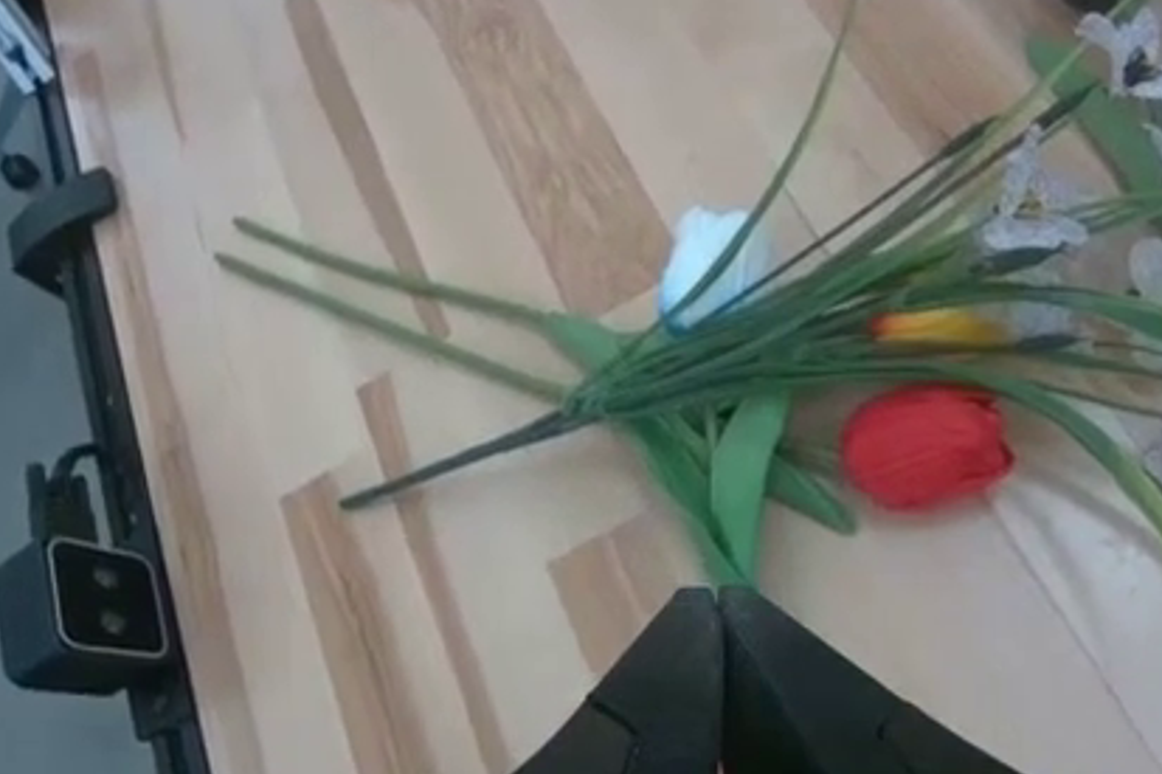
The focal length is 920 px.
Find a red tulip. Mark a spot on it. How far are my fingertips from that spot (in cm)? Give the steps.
Where the fingertips would meet: pixel (715, 619), depth ≈ 10.9 cm
Red tulip: pixel (927, 457), depth ≈ 25.5 cm
Forward = object depth - fingertip depth = 25.5 - 10.9 = 14.6 cm
Right of the fingertips ≈ 7.3 cm
Down from the fingertips ≈ -2.0 cm
Straight-line distance = √(forward² + right² + down²) = √(14.6² + 7.3² + (-2.0)²) = 16.4 cm
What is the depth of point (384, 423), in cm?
34.7
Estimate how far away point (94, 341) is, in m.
0.406
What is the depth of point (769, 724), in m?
0.079
